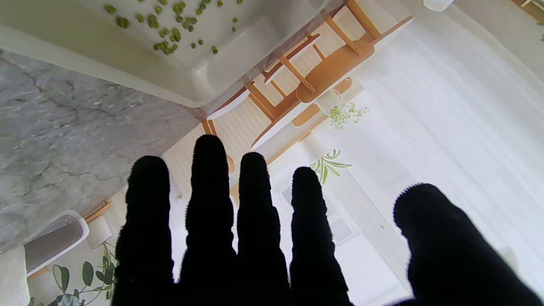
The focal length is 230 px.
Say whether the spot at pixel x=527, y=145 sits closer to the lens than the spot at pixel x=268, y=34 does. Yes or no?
No.
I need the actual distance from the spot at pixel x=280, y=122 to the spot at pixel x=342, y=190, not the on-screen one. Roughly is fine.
~0.19 m.
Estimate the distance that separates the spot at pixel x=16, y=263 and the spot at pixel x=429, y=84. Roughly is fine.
~0.99 m.
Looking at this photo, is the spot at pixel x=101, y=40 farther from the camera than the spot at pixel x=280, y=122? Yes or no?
No.
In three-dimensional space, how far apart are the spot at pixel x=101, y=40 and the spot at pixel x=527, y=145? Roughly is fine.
~0.60 m.
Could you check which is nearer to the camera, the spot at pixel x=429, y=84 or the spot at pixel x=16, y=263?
The spot at pixel x=429, y=84.
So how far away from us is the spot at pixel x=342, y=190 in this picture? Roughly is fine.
~0.46 m.
